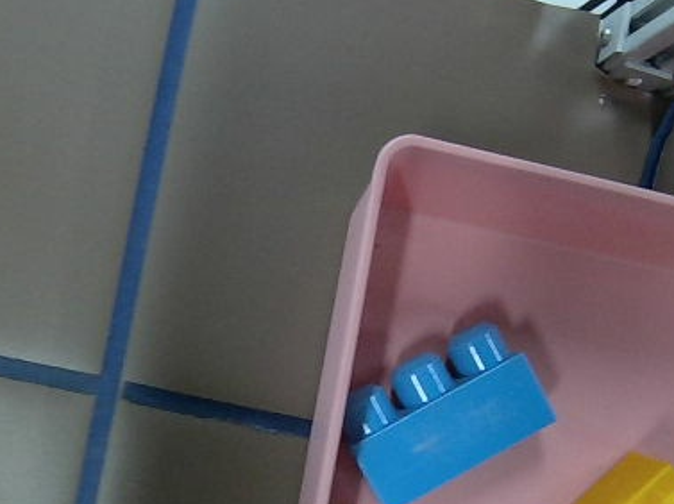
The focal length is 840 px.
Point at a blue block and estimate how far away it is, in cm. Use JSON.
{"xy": [460, 417], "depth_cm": 40.5}
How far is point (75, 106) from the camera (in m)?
0.40
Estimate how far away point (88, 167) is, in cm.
40.3
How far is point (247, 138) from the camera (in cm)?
41.3
